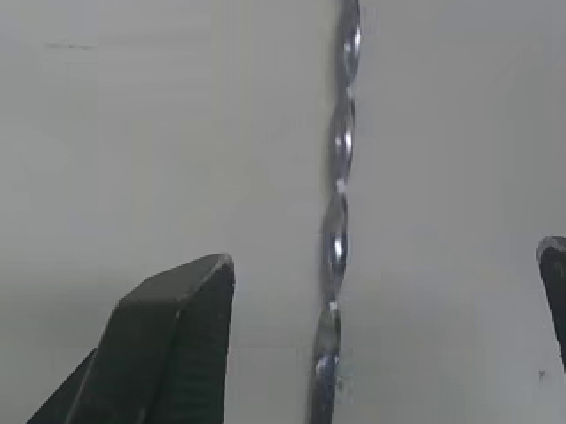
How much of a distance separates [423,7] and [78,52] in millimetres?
74

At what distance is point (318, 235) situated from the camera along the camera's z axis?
13.8 cm

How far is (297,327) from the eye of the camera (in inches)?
5.25

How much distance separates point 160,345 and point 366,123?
0.086m

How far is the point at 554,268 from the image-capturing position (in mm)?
93

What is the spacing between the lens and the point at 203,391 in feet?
0.256

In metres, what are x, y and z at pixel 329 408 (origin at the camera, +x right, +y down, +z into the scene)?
(0.009, 0.036, 0.129)

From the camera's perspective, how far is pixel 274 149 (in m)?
0.142

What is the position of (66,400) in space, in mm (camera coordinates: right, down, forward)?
(-20, 18, 68)

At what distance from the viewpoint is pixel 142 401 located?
64 mm

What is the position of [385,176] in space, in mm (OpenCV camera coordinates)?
(21, -7, 142)

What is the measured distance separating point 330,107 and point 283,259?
33mm

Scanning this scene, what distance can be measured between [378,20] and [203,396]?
100 mm

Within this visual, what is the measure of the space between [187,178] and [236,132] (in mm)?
14

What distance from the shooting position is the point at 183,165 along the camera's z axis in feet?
0.462

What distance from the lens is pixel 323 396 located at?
13.0 centimetres

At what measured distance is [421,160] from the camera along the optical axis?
0.143 m

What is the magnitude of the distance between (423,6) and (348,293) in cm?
6.6
